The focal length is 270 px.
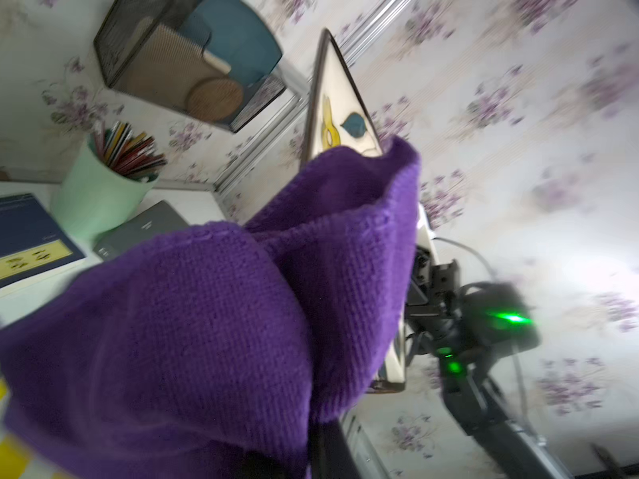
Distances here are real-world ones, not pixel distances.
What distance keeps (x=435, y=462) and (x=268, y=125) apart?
98.5 centimetres

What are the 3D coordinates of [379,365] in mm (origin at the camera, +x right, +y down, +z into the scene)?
(15, 31, 72)

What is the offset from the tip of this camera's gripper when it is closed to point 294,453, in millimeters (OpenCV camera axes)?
(1, -5, -36)

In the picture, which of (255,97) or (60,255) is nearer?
(60,255)

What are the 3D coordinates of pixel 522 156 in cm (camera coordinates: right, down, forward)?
(43.6, -16.8, 60.9)

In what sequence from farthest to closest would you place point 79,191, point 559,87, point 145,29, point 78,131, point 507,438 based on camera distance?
point 559,87 > point 78,131 > point 79,191 > point 507,438 > point 145,29

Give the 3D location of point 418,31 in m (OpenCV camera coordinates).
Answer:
(0.232, -0.461, 0.648)

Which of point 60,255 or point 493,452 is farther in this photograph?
point 60,255

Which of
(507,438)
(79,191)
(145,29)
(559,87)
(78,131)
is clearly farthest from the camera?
(559,87)

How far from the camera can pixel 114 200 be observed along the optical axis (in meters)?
0.39

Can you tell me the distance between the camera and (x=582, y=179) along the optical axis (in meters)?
0.58

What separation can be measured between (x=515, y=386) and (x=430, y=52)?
757 millimetres

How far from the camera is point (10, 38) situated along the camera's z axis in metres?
0.30

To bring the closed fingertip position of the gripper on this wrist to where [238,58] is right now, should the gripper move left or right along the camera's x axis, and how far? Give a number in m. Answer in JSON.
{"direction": "left", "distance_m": 0.123}

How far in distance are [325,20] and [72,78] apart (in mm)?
491

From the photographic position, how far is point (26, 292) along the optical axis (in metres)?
0.34

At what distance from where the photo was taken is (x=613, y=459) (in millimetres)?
574

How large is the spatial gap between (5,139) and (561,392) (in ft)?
3.73

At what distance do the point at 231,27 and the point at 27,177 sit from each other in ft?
1.38

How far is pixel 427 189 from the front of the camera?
683 millimetres

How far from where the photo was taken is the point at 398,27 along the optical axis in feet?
2.17

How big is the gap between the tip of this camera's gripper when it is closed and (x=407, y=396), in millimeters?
786

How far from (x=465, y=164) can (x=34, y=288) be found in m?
0.83

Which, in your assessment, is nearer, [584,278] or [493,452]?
[493,452]

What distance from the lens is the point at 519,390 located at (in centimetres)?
65.6

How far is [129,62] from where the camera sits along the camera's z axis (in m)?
0.31

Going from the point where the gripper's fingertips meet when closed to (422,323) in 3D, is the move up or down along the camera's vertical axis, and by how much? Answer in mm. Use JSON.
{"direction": "down", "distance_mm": 37}
